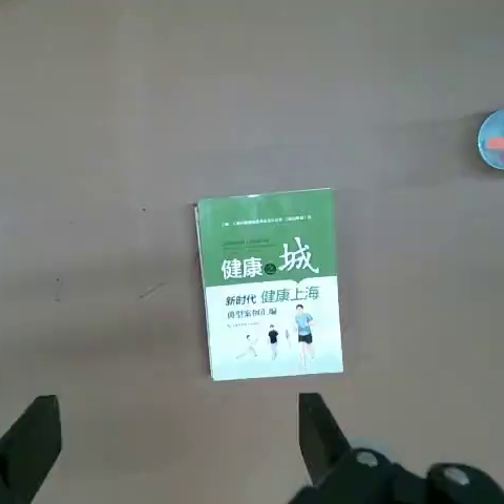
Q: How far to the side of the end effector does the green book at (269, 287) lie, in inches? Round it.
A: 4 right
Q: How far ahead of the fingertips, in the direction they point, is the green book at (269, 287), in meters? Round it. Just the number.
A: 0.37
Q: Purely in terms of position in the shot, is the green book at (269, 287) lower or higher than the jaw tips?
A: higher
